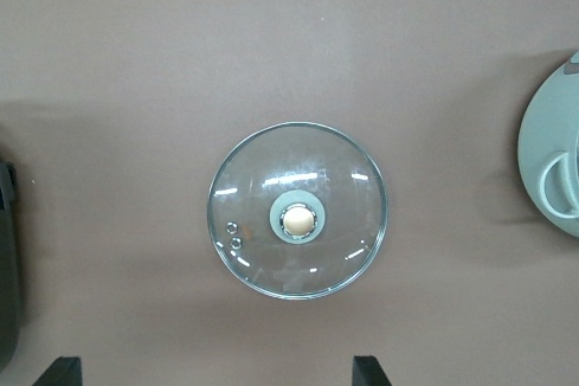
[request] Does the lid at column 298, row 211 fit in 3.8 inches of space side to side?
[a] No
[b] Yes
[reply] a
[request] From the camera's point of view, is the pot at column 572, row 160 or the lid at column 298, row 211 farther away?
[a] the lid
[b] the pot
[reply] a
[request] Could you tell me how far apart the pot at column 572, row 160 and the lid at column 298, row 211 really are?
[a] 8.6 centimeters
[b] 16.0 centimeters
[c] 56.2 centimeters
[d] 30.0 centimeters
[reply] d
